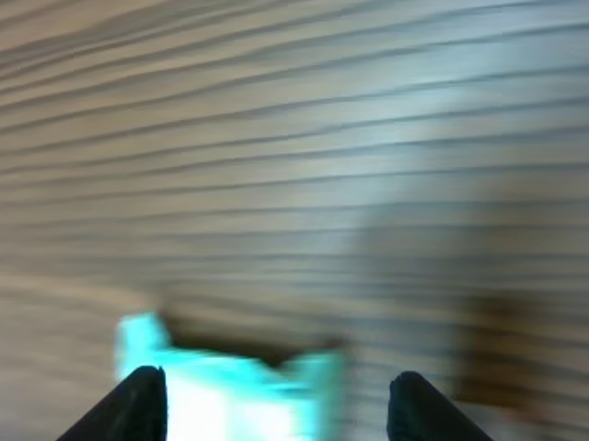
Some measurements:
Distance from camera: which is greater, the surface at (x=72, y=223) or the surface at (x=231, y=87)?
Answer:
The surface at (x=72, y=223).
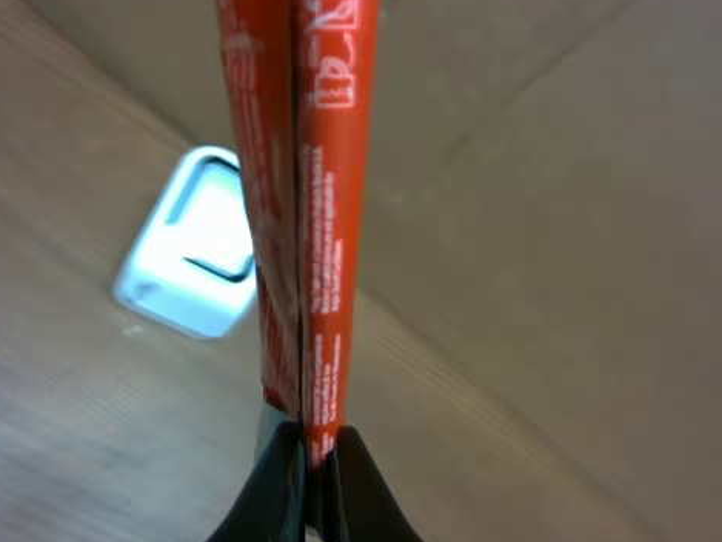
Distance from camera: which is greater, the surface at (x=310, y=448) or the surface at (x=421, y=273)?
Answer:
The surface at (x=421, y=273).
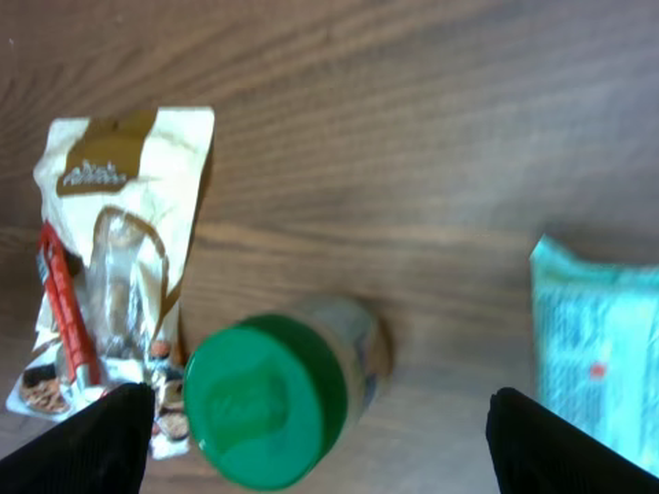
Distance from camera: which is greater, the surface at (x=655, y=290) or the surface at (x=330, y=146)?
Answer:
The surface at (x=330, y=146).
